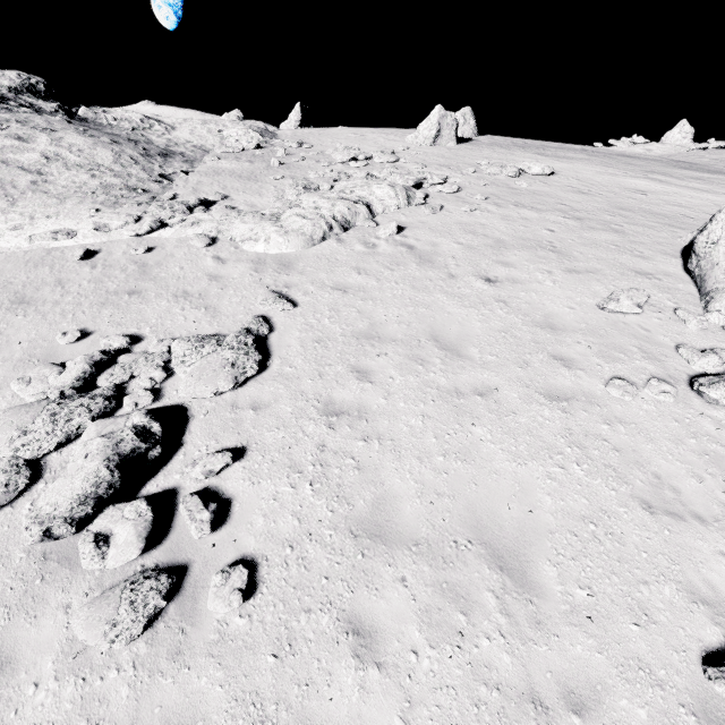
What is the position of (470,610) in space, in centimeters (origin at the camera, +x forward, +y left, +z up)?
(441, -131, -301)

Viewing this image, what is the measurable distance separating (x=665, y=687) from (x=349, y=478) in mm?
4212

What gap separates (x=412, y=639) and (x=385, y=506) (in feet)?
5.21

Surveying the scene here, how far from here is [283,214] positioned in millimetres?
12938

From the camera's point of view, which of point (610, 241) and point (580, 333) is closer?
point (580, 333)

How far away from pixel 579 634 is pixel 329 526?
3245 mm

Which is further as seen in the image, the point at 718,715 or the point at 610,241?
the point at 610,241

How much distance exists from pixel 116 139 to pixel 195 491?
2132 centimetres

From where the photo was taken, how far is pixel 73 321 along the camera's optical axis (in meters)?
8.82

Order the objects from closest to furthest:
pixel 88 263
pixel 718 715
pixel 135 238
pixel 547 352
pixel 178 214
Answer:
1. pixel 718 715
2. pixel 547 352
3. pixel 88 263
4. pixel 135 238
5. pixel 178 214

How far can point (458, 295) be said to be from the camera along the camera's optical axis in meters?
9.38

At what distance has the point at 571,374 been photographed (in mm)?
7168

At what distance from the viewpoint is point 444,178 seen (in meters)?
16.9

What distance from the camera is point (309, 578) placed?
4.69 metres

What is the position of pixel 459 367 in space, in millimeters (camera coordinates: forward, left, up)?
(7391, -1975, -104)

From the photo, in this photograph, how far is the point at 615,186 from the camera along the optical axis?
16.8 meters

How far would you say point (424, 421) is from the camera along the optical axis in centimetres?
641

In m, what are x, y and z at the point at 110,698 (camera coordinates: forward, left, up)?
(3.92, 2.72, -3.63)

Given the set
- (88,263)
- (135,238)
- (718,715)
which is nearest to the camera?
(718,715)

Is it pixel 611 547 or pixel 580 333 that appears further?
pixel 580 333

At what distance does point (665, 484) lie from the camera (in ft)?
18.0

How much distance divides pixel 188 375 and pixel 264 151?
21741mm

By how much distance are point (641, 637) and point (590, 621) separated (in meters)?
0.55
